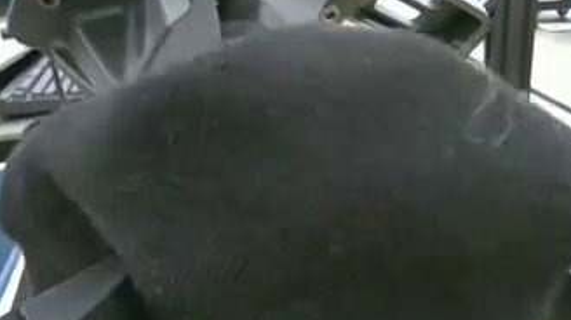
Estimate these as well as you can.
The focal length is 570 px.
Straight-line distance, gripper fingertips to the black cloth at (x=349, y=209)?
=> It's 4 centimeters.
